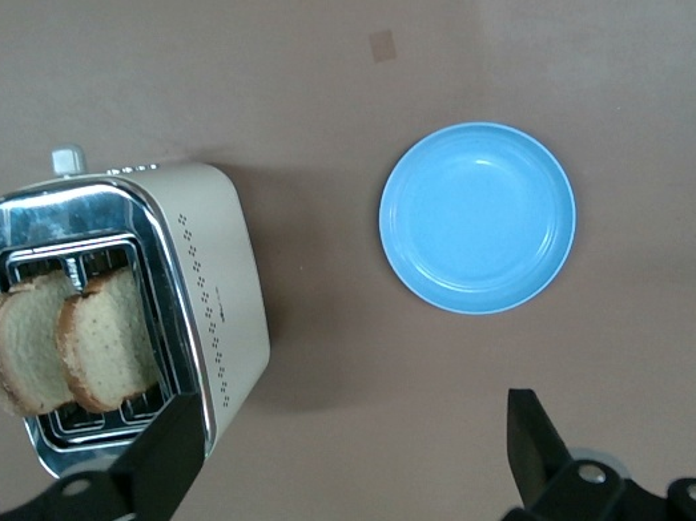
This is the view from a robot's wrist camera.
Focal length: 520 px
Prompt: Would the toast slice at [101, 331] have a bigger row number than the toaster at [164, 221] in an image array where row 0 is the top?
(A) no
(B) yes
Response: B

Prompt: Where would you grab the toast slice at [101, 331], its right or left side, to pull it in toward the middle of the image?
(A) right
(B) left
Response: A

